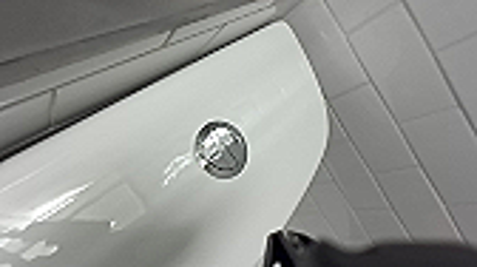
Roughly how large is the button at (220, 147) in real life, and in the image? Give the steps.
True size ≈ 5.7 cm
Edges: (220, 120), (220, 177)
Apparent size = 177 - 120 = 57 px
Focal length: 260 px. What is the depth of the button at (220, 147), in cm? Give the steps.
Distance = focal length * true size / apparent size = 260 * 5.7 / 57 = 26.0 cm
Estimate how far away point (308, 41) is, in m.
0.40
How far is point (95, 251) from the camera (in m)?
0.17
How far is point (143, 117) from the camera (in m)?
0.21
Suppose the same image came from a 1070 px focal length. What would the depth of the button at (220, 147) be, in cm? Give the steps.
Distance = focal length * true size / apparent size = 1070 * 5.7 / 57 = 107.0 cm
